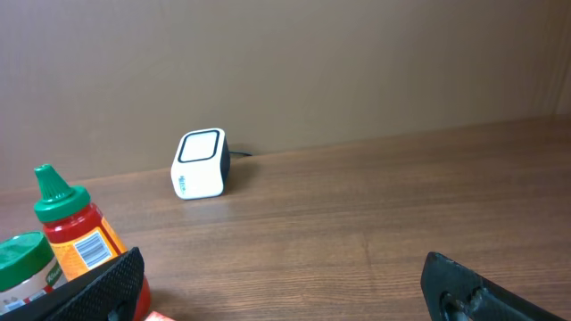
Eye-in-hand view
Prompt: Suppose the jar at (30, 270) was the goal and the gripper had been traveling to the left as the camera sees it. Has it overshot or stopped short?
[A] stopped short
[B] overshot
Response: A

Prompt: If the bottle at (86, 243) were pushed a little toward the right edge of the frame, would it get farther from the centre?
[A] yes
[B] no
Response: B

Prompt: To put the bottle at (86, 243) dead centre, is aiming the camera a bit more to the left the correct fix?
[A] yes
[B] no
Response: A

